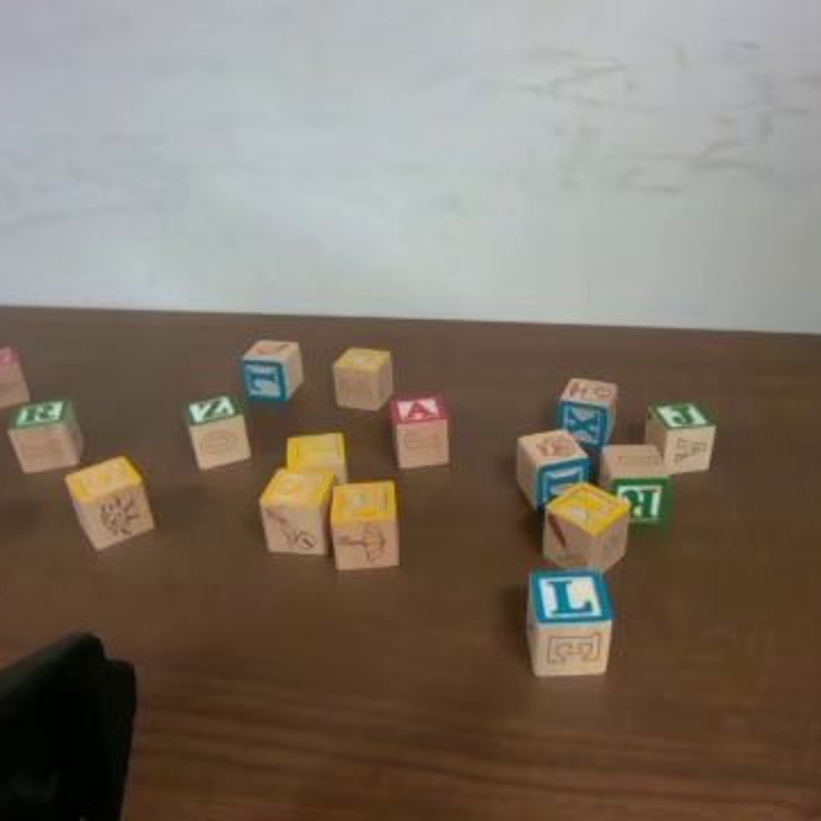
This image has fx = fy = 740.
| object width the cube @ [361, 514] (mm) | 30 |
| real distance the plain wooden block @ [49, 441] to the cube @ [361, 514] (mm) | 215 |
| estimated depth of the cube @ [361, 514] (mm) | 355 |
